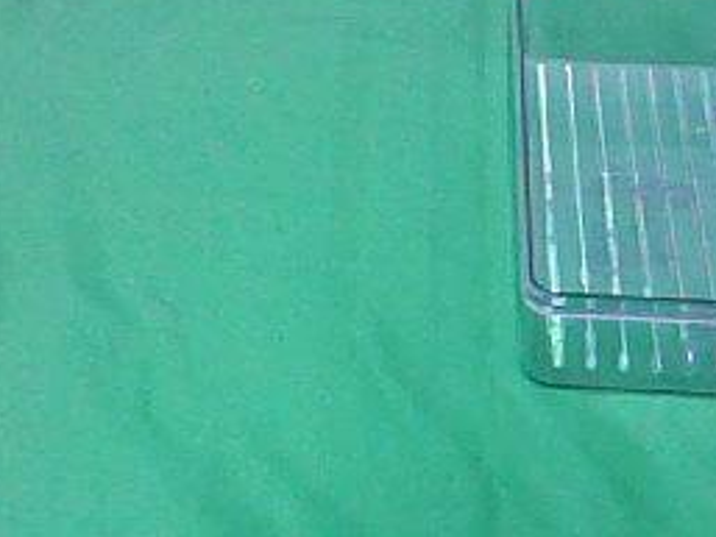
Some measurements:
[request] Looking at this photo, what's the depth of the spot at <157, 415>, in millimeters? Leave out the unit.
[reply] 444
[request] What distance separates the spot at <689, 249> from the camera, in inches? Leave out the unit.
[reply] 19.9
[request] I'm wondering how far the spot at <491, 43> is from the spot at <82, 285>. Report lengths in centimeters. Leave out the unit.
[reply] 20.8
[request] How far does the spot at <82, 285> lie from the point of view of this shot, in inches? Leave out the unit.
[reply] 19.0
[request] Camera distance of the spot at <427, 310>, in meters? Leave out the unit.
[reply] 0.480
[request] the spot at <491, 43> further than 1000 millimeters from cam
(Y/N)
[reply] N.
